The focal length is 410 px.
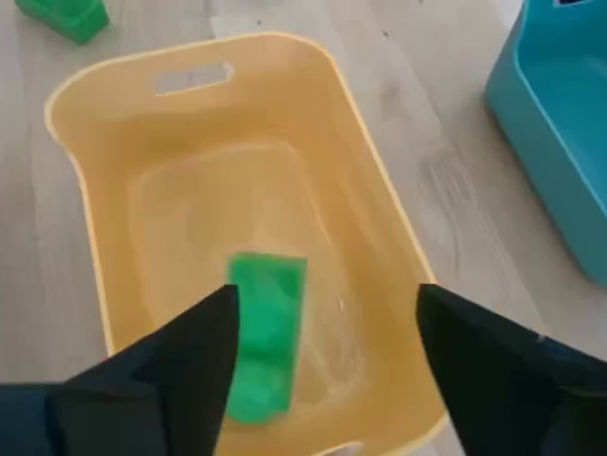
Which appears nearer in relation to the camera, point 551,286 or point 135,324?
point 135,324

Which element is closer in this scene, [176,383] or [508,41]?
[176,383]

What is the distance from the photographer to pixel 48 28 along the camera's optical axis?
0.293 meters

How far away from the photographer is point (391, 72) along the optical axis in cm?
31.1

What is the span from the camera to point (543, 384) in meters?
0.061

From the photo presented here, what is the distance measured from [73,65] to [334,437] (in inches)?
11.56

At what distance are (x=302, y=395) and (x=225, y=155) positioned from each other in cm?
15.3

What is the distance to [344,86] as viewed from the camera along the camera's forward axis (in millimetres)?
205

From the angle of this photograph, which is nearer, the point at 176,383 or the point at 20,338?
the point at 176,383

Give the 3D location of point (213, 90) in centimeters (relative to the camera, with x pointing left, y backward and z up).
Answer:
(5.1, -22.6, 7.7)

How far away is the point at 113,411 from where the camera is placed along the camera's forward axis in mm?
44

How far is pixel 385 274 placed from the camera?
8.13 inches

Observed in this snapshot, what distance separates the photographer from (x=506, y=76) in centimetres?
27.1

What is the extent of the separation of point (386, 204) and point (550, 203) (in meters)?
0.145

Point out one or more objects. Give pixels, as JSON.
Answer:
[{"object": "green block", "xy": [266, 332]}]

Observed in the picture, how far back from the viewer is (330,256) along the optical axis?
0.818 feet

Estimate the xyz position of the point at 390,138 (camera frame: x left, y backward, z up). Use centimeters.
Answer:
(-6.1, -28.9, 6.3)

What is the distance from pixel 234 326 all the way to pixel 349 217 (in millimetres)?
148
